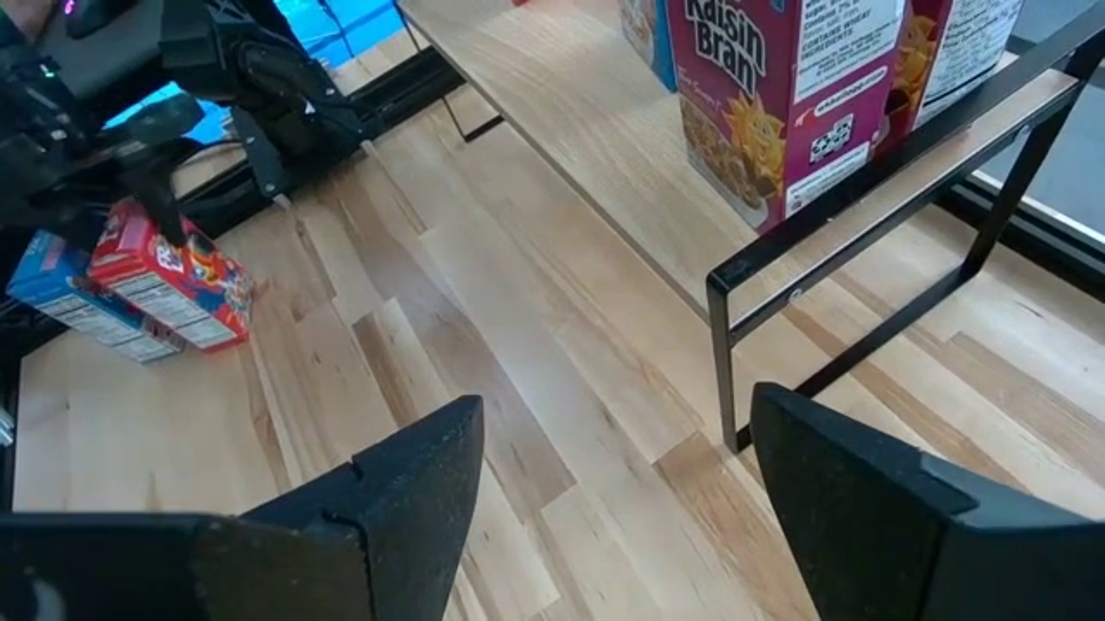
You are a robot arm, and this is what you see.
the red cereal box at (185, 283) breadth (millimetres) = 82
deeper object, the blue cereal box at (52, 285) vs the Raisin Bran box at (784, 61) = blue cereal box
